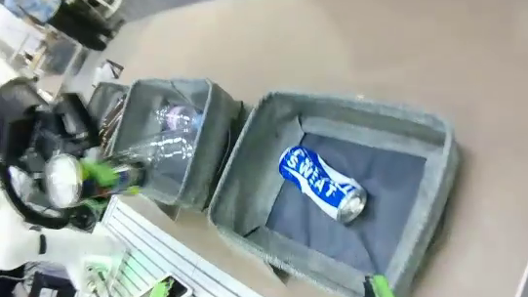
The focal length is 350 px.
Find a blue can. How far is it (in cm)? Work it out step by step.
Position in the image: (322, 182)
Opposite edges: (311, 198), (332, 168)
Apparent span = √((332 − 311)² + (198 − 168)²) = 37 px
Real span ≈ 4.9 cm
Distance from the camera = focal length × real span / apparent span = 350 × 4.9 / 37 = 46.4 cm
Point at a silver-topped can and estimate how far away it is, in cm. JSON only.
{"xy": [63, 180], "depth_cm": 30.6}
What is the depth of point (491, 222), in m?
0.35
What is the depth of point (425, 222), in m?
0.32
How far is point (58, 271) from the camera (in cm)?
209.3
